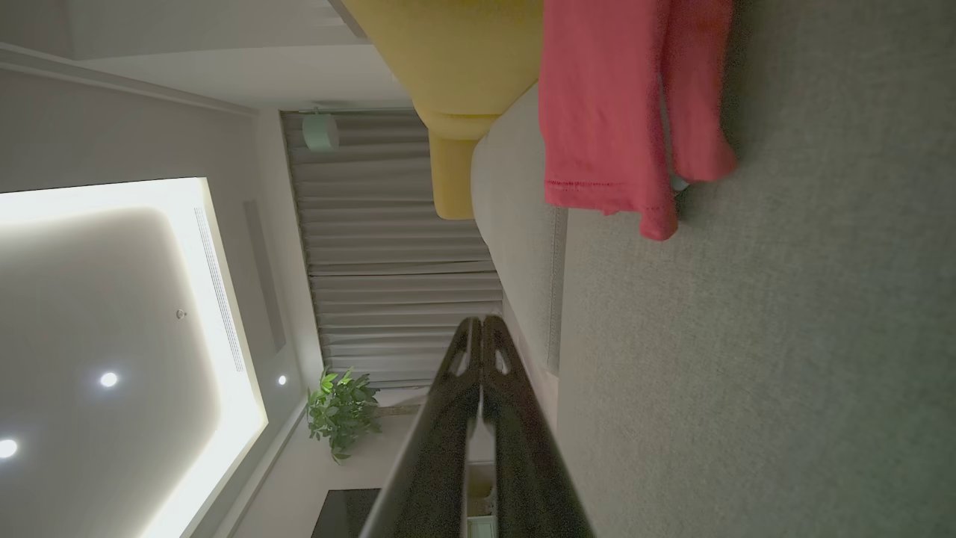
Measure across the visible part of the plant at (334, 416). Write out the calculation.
Actual span ≈ 59.7 cm
Edge pixels: (309, 418), (373, 414)
Span in pixels = √((373 − 309)² + (418 − 414)²) = 64 px
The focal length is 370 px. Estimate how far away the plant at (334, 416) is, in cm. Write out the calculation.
Distance from the camera = focal length × actual span ÷ span in pixels = 370 × 59.7 ÷ 64 = 345.1 cm
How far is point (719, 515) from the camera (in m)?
0.158
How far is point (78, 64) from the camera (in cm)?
159.2
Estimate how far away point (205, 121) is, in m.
2.778
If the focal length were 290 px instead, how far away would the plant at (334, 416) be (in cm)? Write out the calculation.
Distance from the camera = focal length × actual span ÷ span in pixels = 290 × 59.7 ÷ 64 = 270.5 cm
